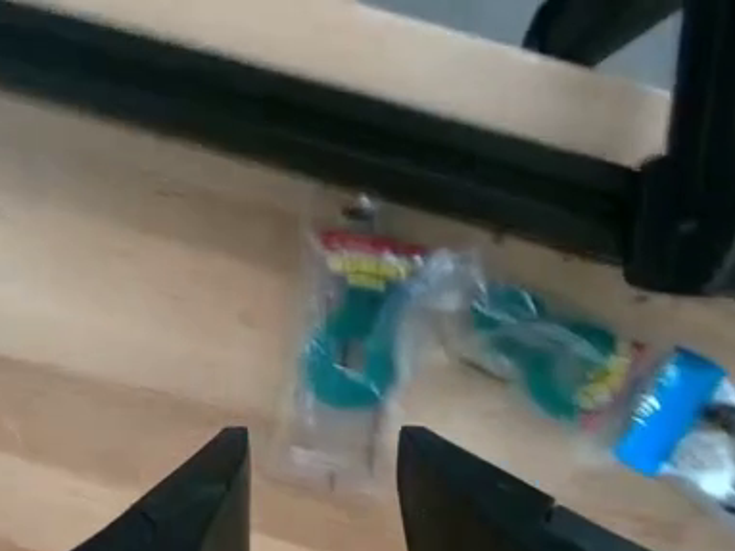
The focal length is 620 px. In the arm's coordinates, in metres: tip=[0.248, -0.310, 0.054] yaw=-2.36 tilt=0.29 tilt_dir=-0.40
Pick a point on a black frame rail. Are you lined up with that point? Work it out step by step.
Black frame rail: at (448, 166)
Where the gripper would land: (339, 395)
Gap right in the picture: about 0.025 m
Gap up in the picture: about 0.057 m
Picture right, in the arm's axes = (cos(yaw), sin(yaw)) = (cos(-2.36), sin(-2.36)) = (-0.710, -0.704)
Picture up, in the arm's axes = (-sin(yaw), cos(yaw)) = (0.704, -0.710)
Move = gap right * picture right + gap up * picture up = 0.025 * (-0.710, -0.704) + 0.057 * (0.704, -0.710) = (0.022, -0.058) m
Goal = tip + move = (0.248, -0.310) + (0.022, -0.058) = (0.270, -0.368) m
Distance to move = sqrt(0.022^2 + (-0.058)^2) = 0.062 m
Lined up (within 0.02 m)? 0.062 >= 0.02, so no
